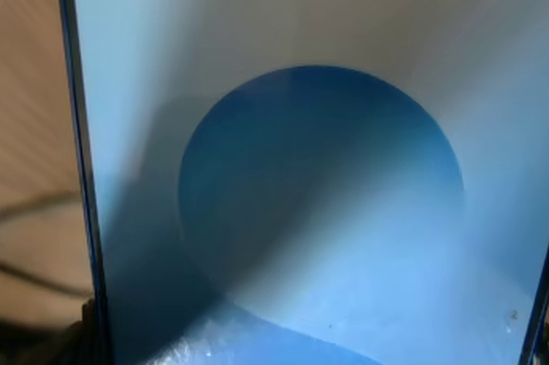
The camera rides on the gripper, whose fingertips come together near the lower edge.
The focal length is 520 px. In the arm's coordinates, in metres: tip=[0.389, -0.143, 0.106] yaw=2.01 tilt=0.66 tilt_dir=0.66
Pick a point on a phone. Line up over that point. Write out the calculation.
Phone: at (339, 41)
Where the gripper would land: (308, 352)
Error right in the picture ≈ 0.010 m
Error up in the picture ≈ 0.046 m
Picture right, in the arm's axes = (cos(yaw), sin(yaw)) = (cos(2.01), sin(2.01)) = (-0.425, 0.905)
Picture up, in the arm's axes = (-sin(yaw), cos(yaw)) = (-0.905, -0.425)
Move = error right * picture right + error up * picture up = 0.010 * (-0.425, 0.905) + 0.046 * (-0.905, -0.425) = (-0.046, -0.010) m
Target = tip + move = (0.389, -0.143) + (-0.046, -0.010) = (0.343, -0.153) m
Distance to move = sqrt((-0.046)^2 + (-0.010)^2) = 0.047 m
Lined up before moving (within 0.02 m)? 0.047 >= 0.02, so no
